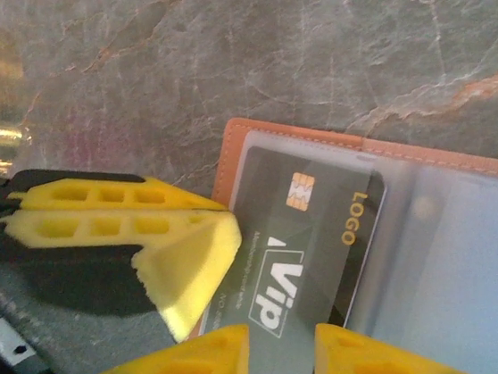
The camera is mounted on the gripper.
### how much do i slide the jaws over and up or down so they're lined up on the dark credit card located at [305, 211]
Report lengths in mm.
right by 7; up by 20

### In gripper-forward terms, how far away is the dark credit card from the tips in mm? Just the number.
36

